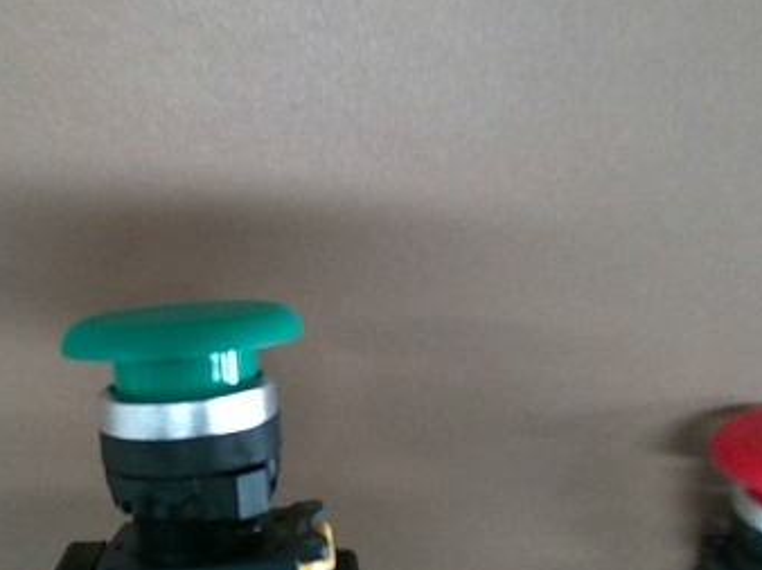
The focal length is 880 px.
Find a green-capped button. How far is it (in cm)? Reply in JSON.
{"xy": [195, 348], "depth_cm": 13.4}
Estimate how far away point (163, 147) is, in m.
0.196
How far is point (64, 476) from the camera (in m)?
0.210
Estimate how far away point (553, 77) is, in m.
0.195
